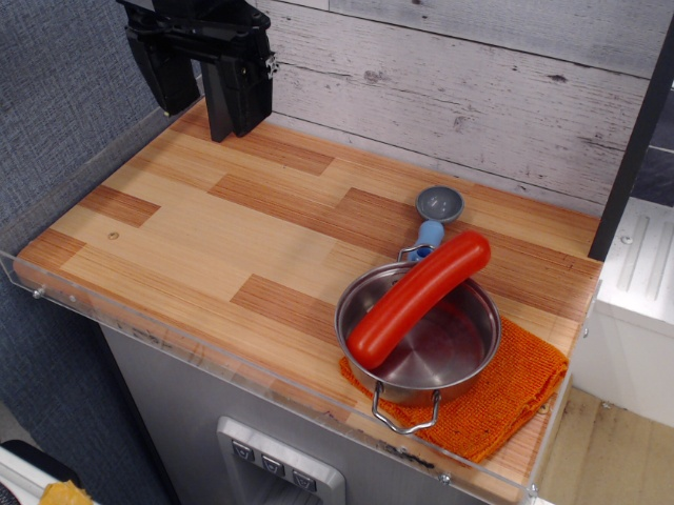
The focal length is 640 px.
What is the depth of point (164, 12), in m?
0.325
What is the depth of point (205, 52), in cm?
33.8
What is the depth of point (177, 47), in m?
0.348
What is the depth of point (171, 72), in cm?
37.0
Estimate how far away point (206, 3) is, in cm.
32.2
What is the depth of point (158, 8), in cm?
32.6
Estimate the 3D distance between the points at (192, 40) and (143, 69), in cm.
3.9
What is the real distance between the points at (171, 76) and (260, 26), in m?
0.088
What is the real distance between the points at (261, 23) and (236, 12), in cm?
2.1
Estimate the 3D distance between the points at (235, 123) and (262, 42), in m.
0.051
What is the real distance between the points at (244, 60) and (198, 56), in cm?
3.6
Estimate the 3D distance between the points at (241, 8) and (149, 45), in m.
0.063
